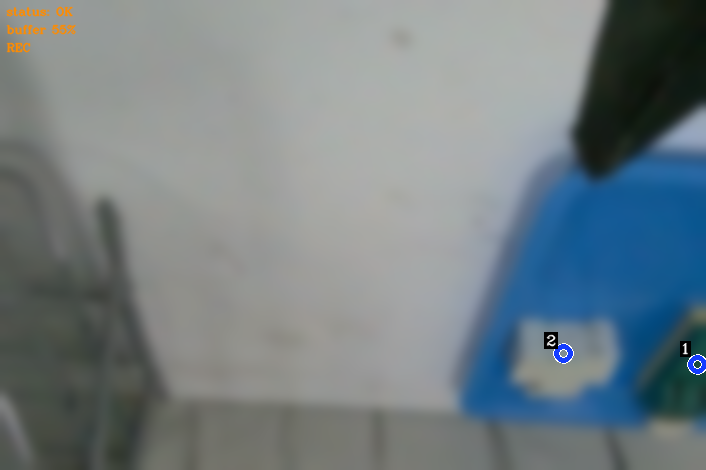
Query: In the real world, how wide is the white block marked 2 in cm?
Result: 8.2
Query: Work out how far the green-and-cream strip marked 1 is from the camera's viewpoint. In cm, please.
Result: 60.7
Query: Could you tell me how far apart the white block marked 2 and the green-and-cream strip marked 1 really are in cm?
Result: 11.0
